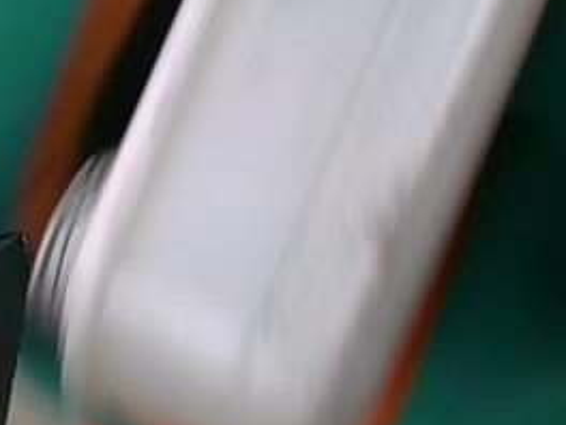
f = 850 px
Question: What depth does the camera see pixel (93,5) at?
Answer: 9.1 centimetres.

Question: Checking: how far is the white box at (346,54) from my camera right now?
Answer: 7.9 centimetres, roughly.

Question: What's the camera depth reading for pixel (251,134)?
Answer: That's 8.1 centimetres.

